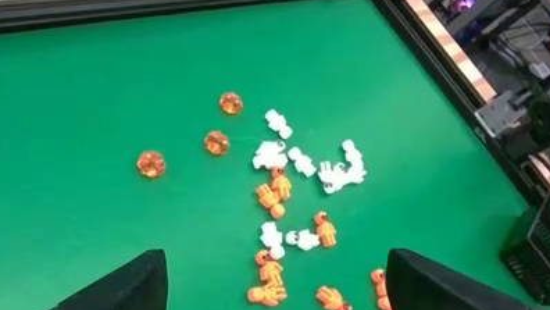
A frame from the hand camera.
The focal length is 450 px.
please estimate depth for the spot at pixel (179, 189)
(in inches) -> 15.2 inches
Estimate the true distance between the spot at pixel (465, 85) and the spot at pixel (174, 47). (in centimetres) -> 54.8 centimetres
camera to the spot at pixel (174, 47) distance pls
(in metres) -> 0.477 metres
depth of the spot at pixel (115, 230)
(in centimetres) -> 33.4 centimetres
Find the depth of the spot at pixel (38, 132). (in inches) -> 13.4 inches
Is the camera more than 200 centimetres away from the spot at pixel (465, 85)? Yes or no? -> no
